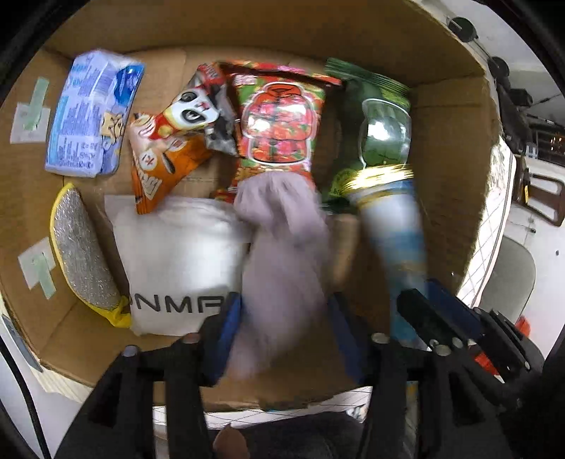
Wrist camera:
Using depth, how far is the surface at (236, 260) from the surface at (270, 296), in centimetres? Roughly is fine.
4cm
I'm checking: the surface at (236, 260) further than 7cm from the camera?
yep
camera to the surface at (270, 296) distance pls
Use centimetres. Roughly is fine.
13cm
